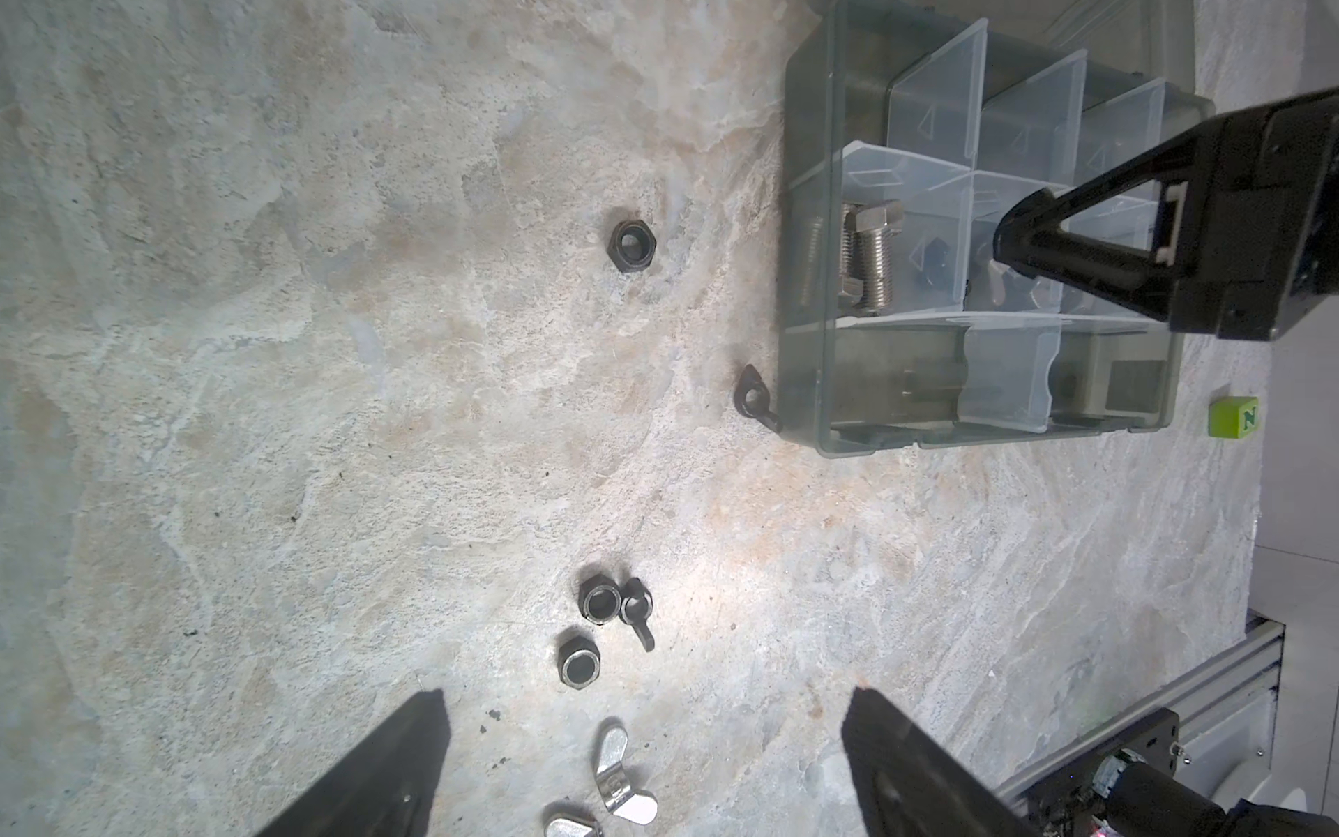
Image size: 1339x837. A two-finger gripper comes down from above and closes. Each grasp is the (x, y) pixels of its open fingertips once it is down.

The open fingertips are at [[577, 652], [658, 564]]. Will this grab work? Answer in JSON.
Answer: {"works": false, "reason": "slips"}

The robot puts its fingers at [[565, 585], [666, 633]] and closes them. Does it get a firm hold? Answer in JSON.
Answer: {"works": true}

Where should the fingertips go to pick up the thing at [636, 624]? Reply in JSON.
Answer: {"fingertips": [[568, 588], [665, 624]]}

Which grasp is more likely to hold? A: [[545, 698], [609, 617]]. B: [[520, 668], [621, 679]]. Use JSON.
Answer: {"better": "B", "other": "blocked"}

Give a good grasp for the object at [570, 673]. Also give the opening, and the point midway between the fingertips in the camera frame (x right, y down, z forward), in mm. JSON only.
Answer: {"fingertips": [[538, 678], [617, 636]], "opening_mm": 46, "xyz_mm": [-37, 107, 251]}

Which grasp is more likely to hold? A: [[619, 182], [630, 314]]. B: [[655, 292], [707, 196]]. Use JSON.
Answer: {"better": "A", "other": "misses"}

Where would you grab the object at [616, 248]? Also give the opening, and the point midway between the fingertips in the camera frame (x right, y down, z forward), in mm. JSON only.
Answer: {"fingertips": [[603, 206], [656, 288]], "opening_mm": 44, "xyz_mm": [-9, -92, 235]}

